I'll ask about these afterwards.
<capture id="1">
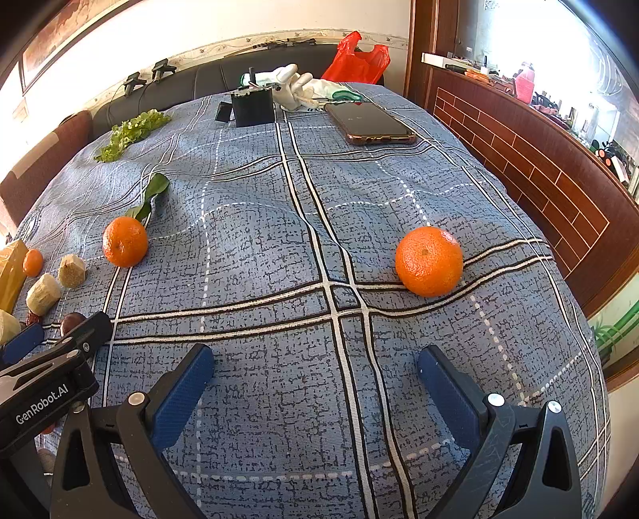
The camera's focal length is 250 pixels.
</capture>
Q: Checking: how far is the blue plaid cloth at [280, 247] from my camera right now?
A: About 12.8 centimeters.
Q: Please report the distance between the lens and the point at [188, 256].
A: About 14.7 centimeters.
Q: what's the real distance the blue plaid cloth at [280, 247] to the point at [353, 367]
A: About 7.1 centimeters.
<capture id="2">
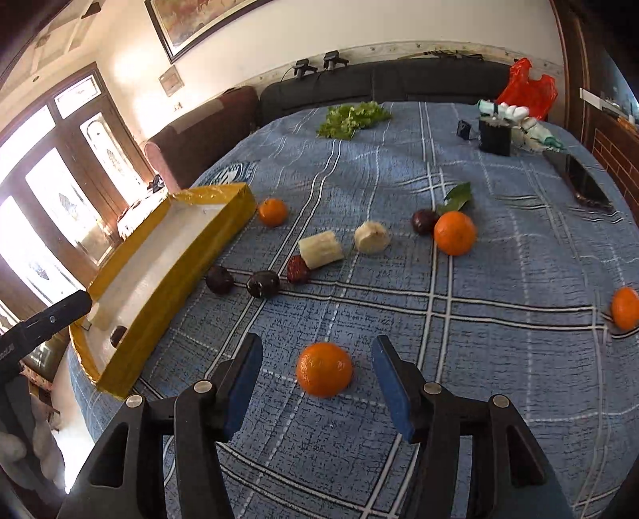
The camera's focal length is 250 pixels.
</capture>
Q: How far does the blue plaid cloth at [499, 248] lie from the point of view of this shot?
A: About 17.4 centimeters.
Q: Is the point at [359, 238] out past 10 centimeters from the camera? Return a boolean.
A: True
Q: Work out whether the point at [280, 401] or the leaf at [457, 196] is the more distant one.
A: The leaf at [457, 196].
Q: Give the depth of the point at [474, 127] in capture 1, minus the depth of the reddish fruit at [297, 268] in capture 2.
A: 43.6 centimeters.
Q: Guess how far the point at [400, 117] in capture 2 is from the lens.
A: About 42.9 centimeters.
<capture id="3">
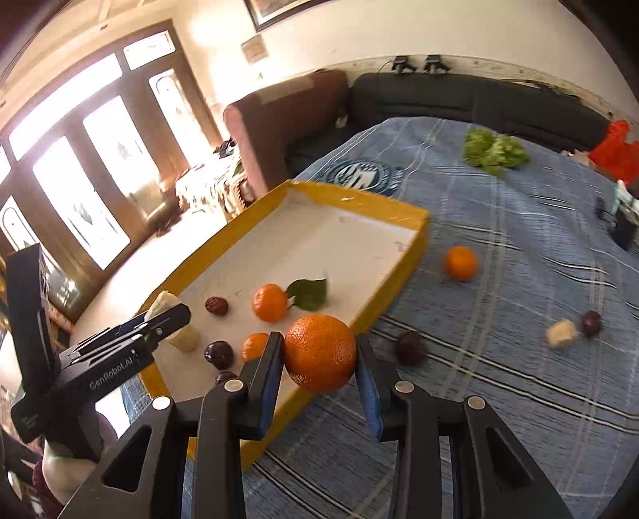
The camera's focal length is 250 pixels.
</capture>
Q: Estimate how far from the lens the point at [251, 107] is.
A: About 101.8 centimeters.
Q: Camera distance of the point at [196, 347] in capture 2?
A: About 20.4 centimeters.
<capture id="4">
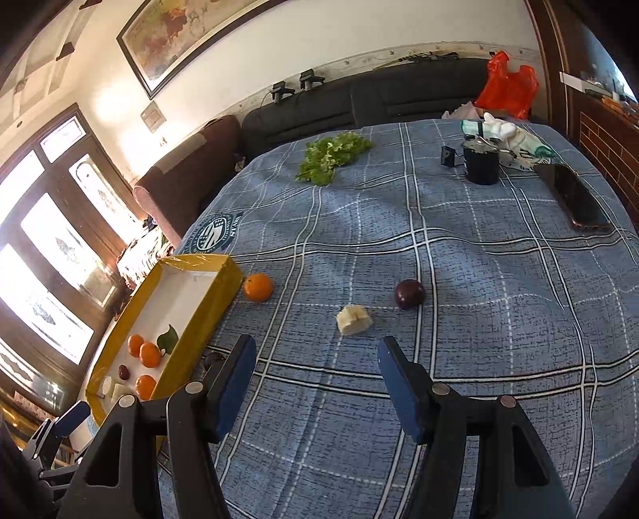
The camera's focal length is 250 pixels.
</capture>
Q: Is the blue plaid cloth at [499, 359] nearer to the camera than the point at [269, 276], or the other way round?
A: The blue plaid cloth at [499, 359].
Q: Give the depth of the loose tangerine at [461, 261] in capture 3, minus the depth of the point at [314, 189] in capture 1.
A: 2.7 centimeters.
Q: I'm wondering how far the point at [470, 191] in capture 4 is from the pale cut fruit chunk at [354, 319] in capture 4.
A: About 22.8 centimeters.
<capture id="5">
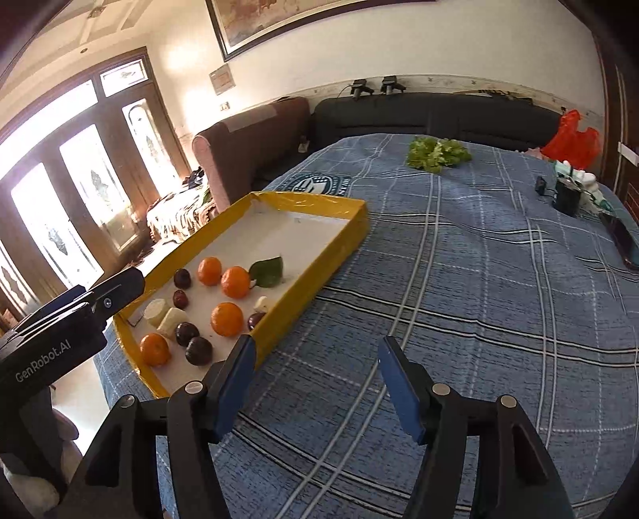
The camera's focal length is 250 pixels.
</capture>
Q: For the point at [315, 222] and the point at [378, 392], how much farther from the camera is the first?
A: About 19.0 centimeters.
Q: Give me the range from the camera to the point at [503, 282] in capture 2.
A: About 15.5 centimeters.
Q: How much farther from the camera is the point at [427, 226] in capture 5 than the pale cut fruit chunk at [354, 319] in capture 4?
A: 9.6 centimeters.
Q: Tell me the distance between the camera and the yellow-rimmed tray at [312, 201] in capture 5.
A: About 35.2 centimeters.
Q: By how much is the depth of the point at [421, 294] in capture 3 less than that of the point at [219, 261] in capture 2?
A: 5.5 centimeters.
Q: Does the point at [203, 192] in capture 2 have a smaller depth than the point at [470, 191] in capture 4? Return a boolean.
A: False
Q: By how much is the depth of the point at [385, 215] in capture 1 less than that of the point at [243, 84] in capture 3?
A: 180.2 centimeters.
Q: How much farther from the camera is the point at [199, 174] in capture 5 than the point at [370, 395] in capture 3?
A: 207.7 centimeters.
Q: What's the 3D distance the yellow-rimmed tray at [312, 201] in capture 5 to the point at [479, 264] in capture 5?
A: About 24.4 centimeters.
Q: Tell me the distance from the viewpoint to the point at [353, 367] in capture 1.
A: About 9.9 centimeters.
